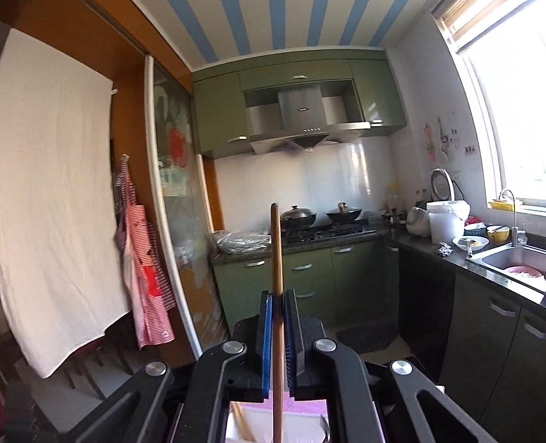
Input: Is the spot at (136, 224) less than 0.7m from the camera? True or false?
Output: False.
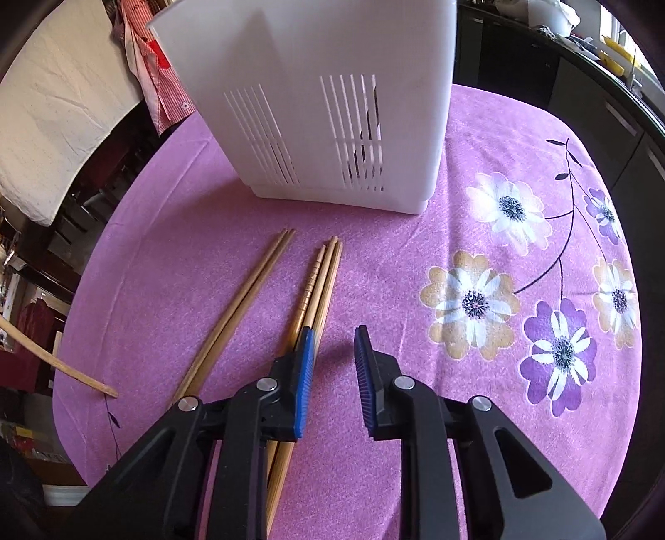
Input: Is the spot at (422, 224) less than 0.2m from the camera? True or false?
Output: True.
